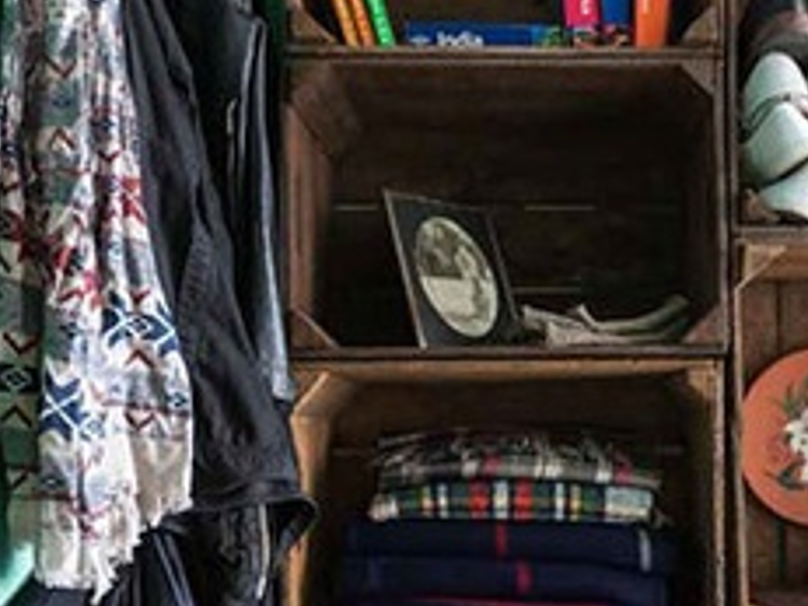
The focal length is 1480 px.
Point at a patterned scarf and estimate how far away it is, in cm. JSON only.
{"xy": [71, 162], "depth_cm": 111.1}
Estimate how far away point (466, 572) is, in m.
1.579
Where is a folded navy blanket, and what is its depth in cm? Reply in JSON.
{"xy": [515, 541], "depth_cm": 158.0}
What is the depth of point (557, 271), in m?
1.788
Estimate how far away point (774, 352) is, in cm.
180.9
